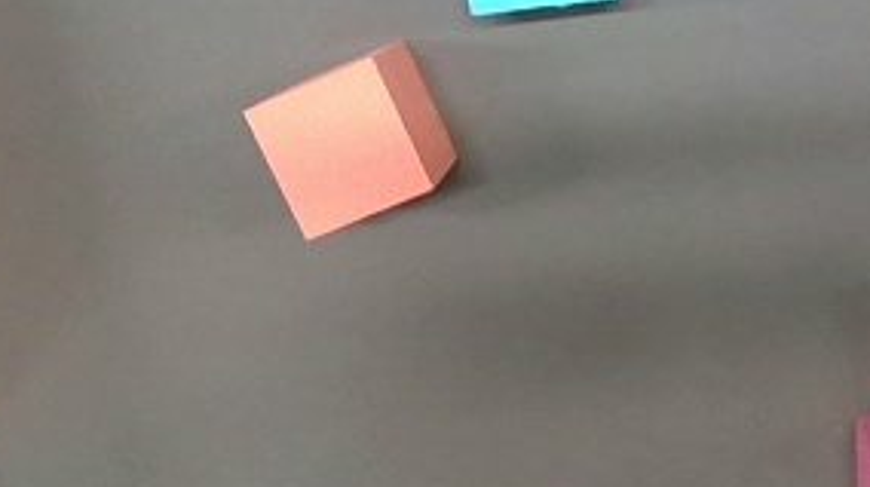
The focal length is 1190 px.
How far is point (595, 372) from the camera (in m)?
0.57
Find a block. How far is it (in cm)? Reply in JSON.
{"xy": [356, 142], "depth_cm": 48.0}
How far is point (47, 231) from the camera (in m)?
0.56
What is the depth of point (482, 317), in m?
0.56
